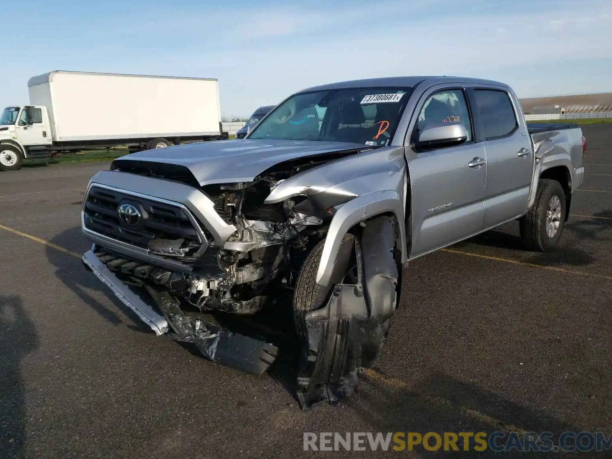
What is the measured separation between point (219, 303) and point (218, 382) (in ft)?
1.80

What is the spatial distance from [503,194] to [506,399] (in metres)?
2.65

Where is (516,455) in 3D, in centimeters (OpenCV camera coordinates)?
(106, 114, 265)

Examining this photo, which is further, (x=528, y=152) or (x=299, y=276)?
(x=528, y=152)

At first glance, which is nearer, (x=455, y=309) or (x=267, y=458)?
(x=267, y=458)

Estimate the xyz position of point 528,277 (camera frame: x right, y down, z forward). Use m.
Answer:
(2.28, 0.50, 5.39)

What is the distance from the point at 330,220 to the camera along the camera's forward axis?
10.9 feet

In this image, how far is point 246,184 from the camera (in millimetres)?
3197

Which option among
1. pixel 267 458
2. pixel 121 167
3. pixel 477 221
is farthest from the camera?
pixel 477 221

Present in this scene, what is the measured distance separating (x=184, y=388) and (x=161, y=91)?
22.2 meters

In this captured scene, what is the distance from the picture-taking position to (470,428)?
2.86 m

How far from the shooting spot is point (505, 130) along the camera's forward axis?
17.7 ft

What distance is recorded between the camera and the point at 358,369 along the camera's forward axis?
3.23 m

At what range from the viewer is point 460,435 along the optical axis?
9.20 ft

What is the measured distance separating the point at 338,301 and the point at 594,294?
307 centimetres

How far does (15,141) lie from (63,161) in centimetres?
523

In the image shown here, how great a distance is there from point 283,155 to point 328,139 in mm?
1026

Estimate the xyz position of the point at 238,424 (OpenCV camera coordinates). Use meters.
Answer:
(-0.37, 1.09, 2.94)

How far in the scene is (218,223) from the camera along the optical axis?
123 inches

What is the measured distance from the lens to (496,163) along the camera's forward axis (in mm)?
5015

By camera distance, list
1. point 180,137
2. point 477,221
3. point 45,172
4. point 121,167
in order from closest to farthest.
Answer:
point 121,167
point 477,221
point 45,172
point 180,137

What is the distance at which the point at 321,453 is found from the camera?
2.69 metres
